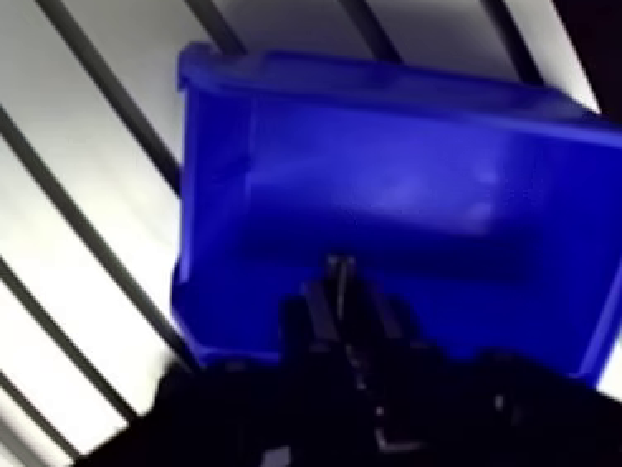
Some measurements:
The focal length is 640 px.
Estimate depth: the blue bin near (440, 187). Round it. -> about 27 centimetres
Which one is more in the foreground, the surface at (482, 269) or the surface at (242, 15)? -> the surface at (242, 15)
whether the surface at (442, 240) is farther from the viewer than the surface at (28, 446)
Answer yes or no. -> no
